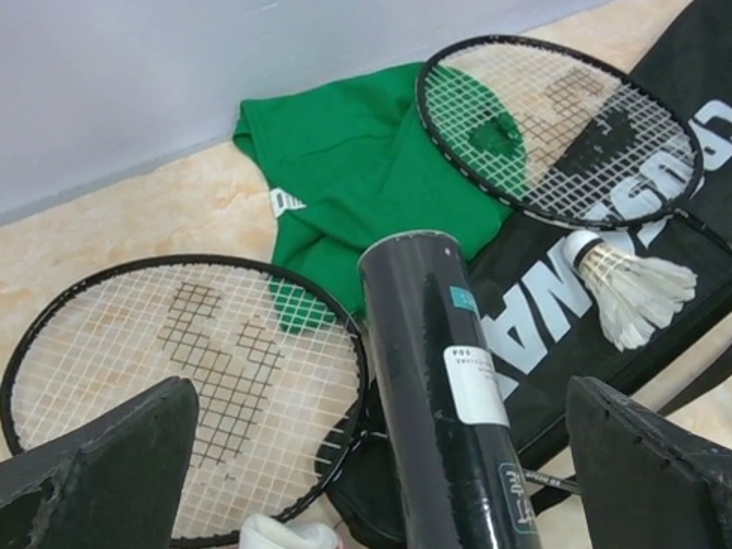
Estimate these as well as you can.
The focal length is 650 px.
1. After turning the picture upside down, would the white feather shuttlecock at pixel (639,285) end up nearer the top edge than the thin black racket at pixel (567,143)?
yes
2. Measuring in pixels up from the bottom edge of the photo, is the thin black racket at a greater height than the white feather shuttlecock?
yes
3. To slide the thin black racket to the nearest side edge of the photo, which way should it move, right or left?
right
